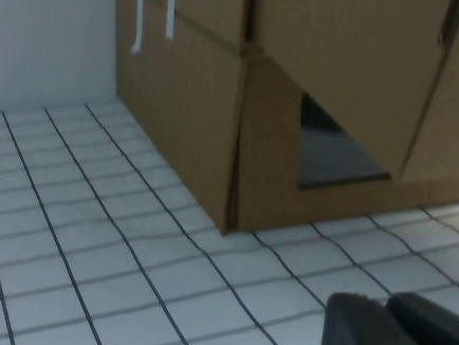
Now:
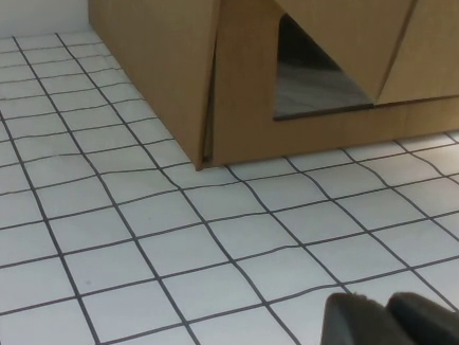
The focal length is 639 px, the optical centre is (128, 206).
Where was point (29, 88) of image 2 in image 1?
[59, 156]
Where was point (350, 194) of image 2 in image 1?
[375, 259]
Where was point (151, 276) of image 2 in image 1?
[178, 340]
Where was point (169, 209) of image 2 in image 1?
[195, 273]
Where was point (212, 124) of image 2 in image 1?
[236, 190]
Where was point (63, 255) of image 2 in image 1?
[92, 319]
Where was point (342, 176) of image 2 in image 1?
[367, 241]
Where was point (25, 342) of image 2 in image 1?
out of view
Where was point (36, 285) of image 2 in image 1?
out of view
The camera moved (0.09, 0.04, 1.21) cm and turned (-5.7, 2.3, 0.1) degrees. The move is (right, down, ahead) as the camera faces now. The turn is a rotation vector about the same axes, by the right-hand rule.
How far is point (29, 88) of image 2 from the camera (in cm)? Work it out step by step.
Same point in image 1: (59, 156)
Lens distortion: small
Corrected for the turn = (59, 156) rotated by (5.7, -2.3, -0.1) degrees = (32, 91)
Parallax in x = 32 - 29 = 3 px, too small to triangulate
Depth by eye ≈ 61.2 cm
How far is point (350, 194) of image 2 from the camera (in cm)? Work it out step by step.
Same point in image 1: (375, 259)
Lens distortion: small
Corrected for the turn = (375, 259) rotated by (5.7, -2.3, -0.1) degrees = (345, 195)
Parallax in x = 345 - 350 = -5 px, too small to triangulate
Depth by eye ≈ 46.5 cm
